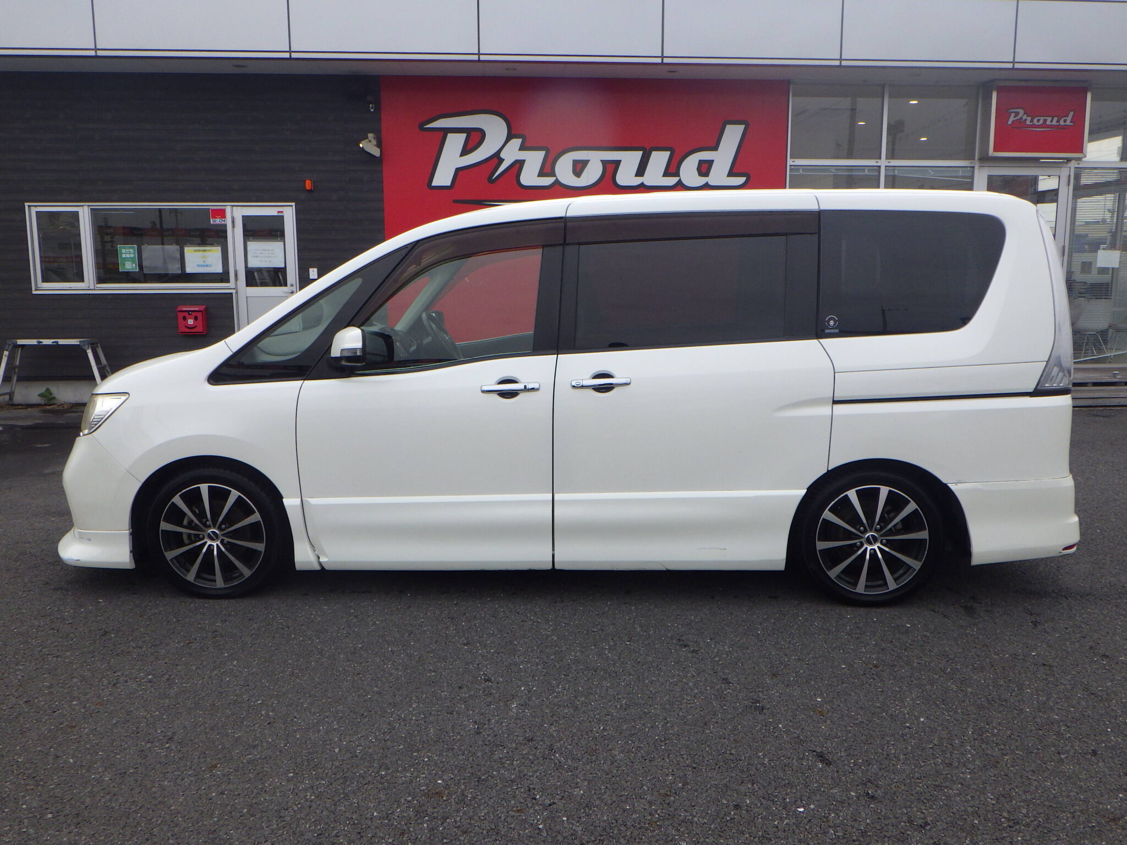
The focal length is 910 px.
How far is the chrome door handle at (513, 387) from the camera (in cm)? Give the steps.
Edges: (480, 390), (539, 387)
True size ≈ 25.0 cm
Size in the image = √((539 - 480)² + (390 - 387)²) = 59 px
Depth = focal length × true size / size in the image = 910 × 25.0 / 59 = 385.6 cm
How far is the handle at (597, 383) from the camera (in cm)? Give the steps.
Edges: (570, 385), (631, 382)
True size ≈ 25.4 cm
Size in the image = √((631 - 570)² + (385 - 382)²) = 61 px
Depth = focal length × true size / size in the image = 910 × 25.4 / 61 = 378.9 cm
